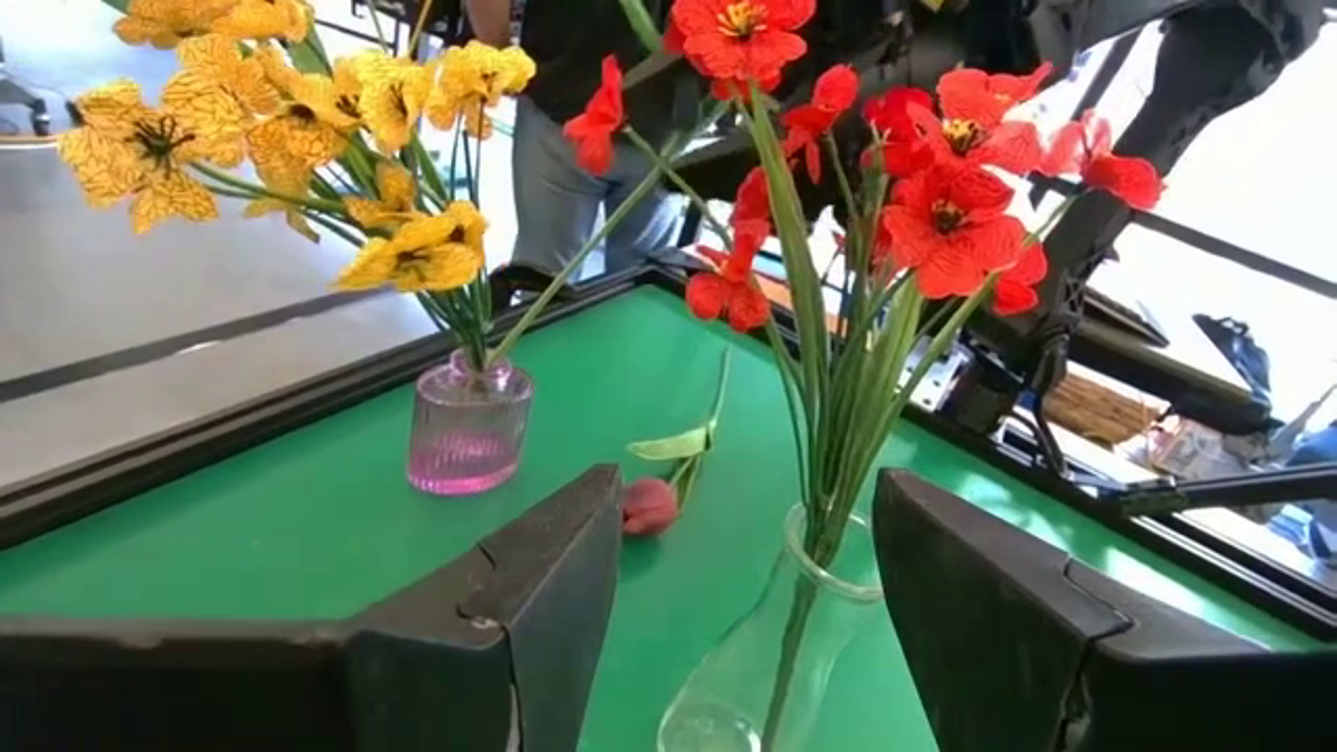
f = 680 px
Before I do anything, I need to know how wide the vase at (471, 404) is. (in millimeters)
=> approximately 60 mm
